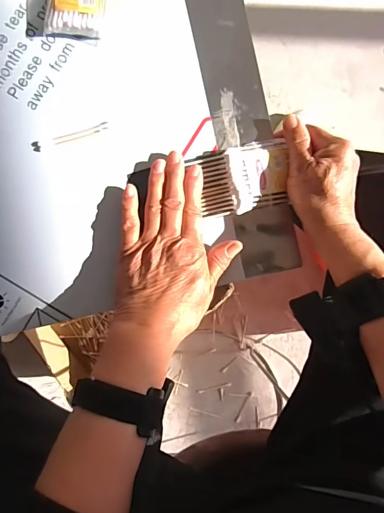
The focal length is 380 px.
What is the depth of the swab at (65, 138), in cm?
35.3
